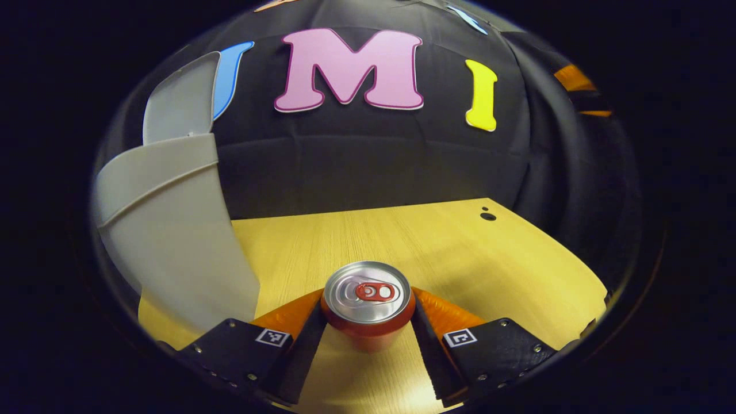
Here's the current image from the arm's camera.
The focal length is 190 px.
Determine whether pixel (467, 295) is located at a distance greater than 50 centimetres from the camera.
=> no
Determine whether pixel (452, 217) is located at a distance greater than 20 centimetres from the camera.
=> yes
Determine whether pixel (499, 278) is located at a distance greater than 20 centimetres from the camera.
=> yes
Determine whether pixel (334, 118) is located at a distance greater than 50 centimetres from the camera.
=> no
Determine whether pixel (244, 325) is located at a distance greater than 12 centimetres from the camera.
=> no
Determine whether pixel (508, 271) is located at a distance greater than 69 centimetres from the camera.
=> no
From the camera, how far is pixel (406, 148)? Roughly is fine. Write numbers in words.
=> forty-six centimetres
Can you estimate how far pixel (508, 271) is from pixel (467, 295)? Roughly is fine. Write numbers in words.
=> fourteen centimetres
